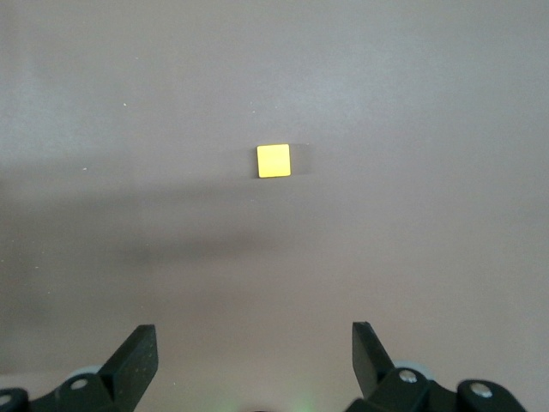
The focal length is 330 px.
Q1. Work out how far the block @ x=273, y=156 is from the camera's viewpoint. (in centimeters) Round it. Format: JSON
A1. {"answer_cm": 53}

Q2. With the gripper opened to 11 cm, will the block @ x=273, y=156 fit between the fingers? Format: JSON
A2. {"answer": true}

